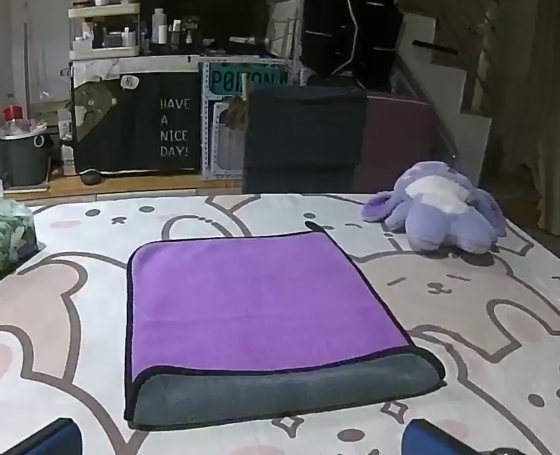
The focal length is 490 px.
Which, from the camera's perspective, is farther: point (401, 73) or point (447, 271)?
point (401, 73)

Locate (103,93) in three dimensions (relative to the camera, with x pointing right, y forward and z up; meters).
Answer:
(-0.824, 2.168, 0.669)

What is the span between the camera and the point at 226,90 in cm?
223.7

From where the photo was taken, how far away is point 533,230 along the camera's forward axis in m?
2.93

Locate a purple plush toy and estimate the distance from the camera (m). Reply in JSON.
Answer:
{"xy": [438, 212], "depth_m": 0.715}

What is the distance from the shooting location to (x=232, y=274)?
606mm

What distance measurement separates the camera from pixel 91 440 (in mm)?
352

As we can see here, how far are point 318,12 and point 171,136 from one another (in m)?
0.93

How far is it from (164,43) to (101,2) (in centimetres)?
37.5

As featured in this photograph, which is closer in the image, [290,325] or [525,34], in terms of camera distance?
[290,325]

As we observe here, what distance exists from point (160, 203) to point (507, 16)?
9.519 ft

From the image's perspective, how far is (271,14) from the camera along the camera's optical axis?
2.51 m

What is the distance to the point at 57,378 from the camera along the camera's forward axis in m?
0.41

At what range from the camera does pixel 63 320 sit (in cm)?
49.5

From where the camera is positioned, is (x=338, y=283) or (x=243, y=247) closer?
(x=338, y=283)

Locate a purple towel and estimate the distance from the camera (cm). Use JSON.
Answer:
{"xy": [256, 306], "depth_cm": 54.7}

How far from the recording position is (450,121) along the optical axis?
255.7cm

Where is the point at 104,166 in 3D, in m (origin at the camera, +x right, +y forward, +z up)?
(-0.864, 2.315, 0.327)

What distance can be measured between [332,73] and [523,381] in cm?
200.4

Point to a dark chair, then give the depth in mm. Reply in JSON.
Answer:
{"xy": [304, 137], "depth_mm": 1496}
